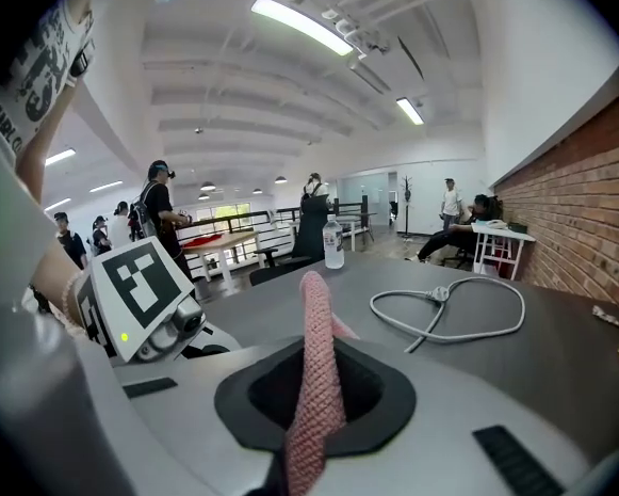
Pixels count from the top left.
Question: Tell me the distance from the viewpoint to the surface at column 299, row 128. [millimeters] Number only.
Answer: 4366

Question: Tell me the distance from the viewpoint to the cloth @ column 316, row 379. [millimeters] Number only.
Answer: 66

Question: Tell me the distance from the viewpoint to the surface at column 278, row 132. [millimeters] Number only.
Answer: 4217

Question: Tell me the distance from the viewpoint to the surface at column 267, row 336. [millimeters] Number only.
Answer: 292

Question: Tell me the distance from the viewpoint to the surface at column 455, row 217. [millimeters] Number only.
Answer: 3095

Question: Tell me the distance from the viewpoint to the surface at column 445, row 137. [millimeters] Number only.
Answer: 2897

